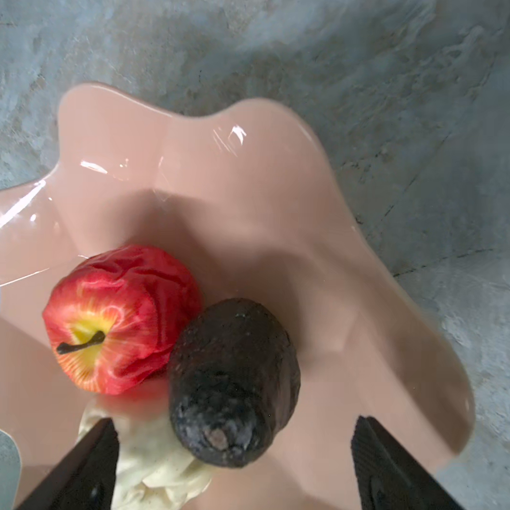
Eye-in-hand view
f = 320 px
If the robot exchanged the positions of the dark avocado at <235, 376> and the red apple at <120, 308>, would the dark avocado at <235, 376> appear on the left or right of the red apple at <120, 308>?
left
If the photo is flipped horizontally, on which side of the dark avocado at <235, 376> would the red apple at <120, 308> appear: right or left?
right
